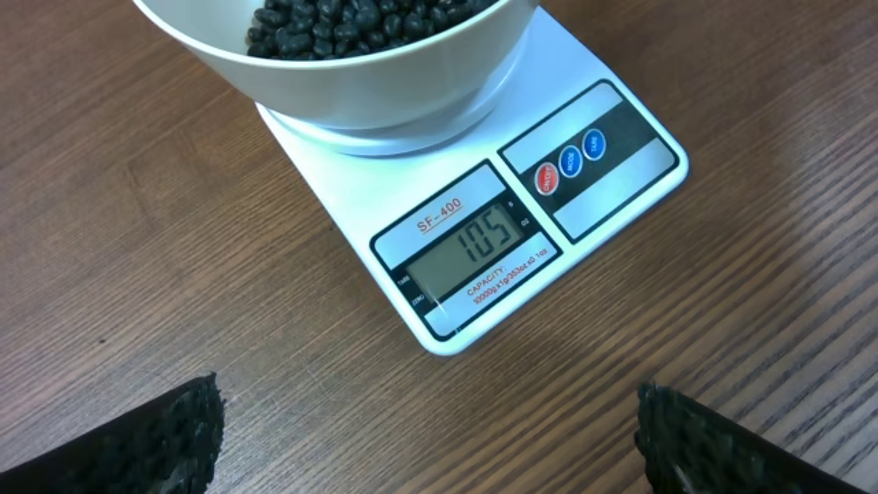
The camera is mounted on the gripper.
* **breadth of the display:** 2 centimetres
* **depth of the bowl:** 14 centimetres
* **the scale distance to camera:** 20 centimetres
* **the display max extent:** 5 centimetres
